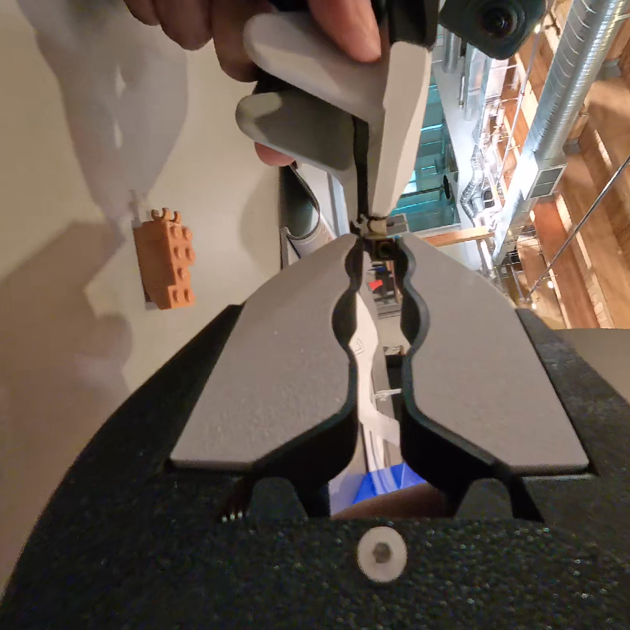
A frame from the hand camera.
distance between point (10,206) and point (378,104) (metres)	0.105
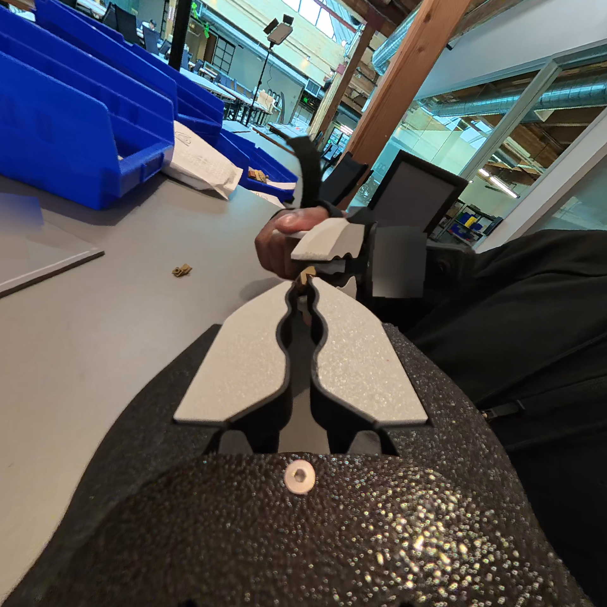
distance between point (2,536) and point (99,420) (metres)	0.049
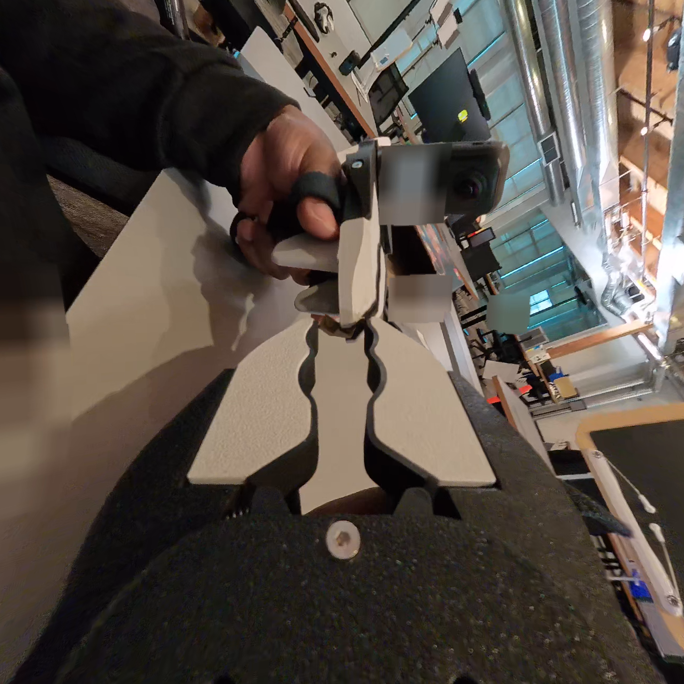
distance between point (202,46) and point (663,82) (metres)	5.629
